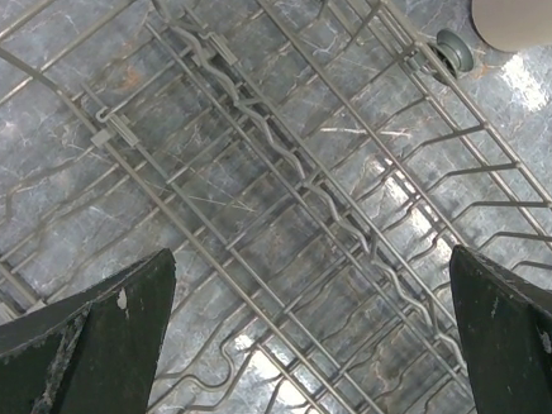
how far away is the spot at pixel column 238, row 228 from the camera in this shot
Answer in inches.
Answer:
13.7 in or so.
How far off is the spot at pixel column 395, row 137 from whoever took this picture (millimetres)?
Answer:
The spot at pixel column 395, row 137 sits about 360 mm away.
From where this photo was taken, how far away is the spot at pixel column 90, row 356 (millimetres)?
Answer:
98 mm or so.
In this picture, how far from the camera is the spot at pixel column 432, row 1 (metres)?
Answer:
0.363 m or so.
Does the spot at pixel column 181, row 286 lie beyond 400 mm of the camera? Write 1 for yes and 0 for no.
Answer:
0
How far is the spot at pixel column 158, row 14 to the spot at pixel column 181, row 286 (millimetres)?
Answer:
I get 187 mm.
